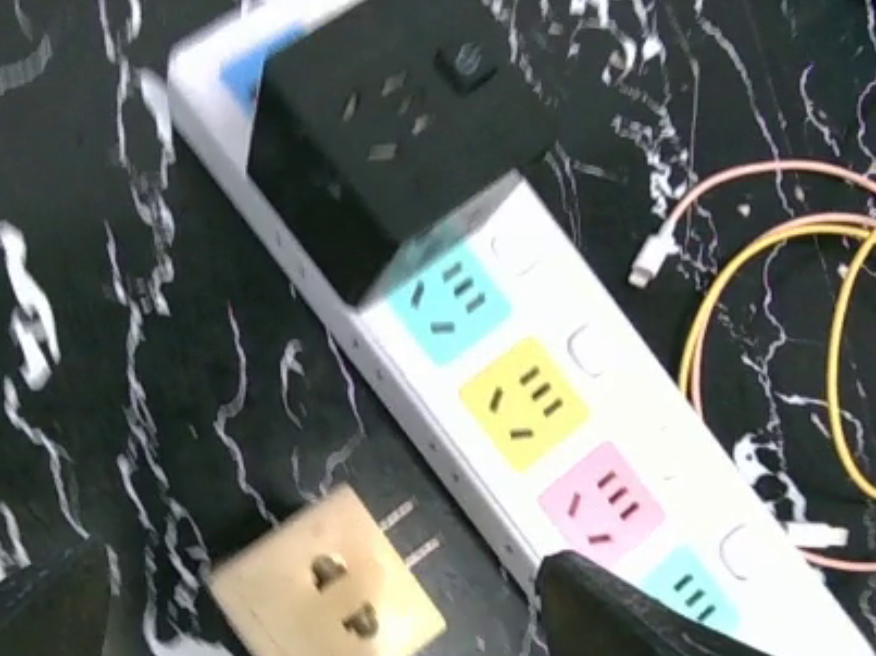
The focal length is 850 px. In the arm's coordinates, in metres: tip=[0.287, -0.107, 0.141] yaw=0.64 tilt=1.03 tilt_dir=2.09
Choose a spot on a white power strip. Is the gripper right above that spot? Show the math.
White power strip: at (503, 357)
Spot straight below the gripper: (280, 566)
Error right in the picture ~ 0.074 m
Error up in the picture ~ 0.068 m
Picture right, in the arm's axes = (cos(yaw), sin(yaw)) = (cos(0.64), sin(0.64)) = (0.802, 0.597)
Picture up, in the arm's axes = (-sin(yaw), cos(yaw)) = (-0.597, 0.802)
Move = error right * picture right + error up * picture up = 0.074 * (0.802, 0.597) + 0.068 * (-0.597, 0.802) = (0.019, 0.099) m
Goal = tip + move = (0.287, -0.107) + (0.019, 0.099) = (0.306, -0.008) m
Length of the move = sqrt(0.019**2 + 0.099**2) = 0.101 m
Lined up (within 0.02 m)? 0.101 >= 0.02, so no
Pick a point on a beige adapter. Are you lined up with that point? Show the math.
Beige adapter: at (320, 596)
Spot straight below the gripper: (280, 566)
Error right in the picture ~ 0.010 m
Error up in the picture ~ -0.008 m
Picture right, in the arm's axes = (cos(yaw), sin(yaw)) = (cos(0.64), sin(0.64)) = (0.802, 0.597)
Picture up, in the arm's axes = (-sin(yaw), cos(yaw)) = (-0.597, 0.802)
Move = error right * picture right + error up * picture up = 0.010 * (0.802, 0.597) + (-0.008) * (-0.597, 0.802) = (0.013, 0.000) m
Goal = tip + move = (0.287, -0.107) + (0.013, 0.000) = (0.300, -0.107) m
Length of the move = sqrt(0.013**2 + 0.000**2) = 0.013 m
Lined up (within 0.02 m)? 0.013 < 0.02, so yes
